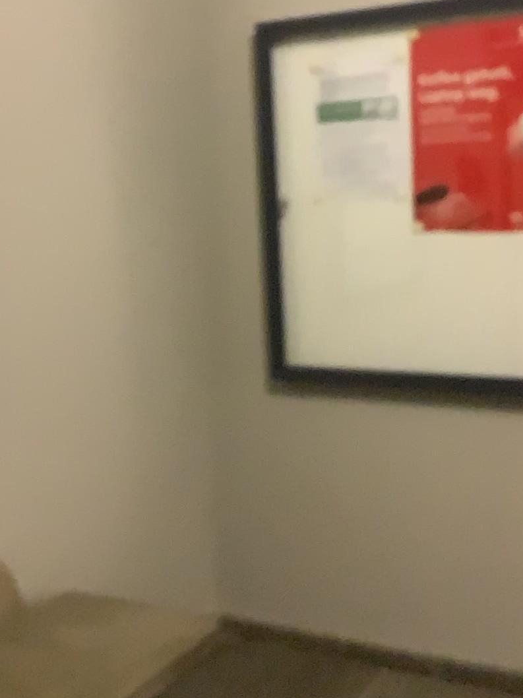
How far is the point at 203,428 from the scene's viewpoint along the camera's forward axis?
3.61 metres

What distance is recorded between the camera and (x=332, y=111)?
3201 mm

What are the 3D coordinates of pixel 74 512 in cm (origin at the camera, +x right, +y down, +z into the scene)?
(-53, 46, 306)

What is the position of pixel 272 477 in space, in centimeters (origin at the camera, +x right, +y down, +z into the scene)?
(4, 41, 352)

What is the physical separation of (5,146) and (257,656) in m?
1.77

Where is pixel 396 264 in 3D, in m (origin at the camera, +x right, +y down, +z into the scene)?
(0.40, -0.25, 3.19)

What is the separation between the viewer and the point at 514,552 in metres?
3.16

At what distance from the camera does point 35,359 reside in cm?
288

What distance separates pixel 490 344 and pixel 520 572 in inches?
25.8

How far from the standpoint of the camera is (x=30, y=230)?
9.32ft

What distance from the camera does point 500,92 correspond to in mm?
2942

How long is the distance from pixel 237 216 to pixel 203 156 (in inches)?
9.4

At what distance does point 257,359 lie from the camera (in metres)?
3.46

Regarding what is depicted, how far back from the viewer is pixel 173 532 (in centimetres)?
356

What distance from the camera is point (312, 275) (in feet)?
10.9
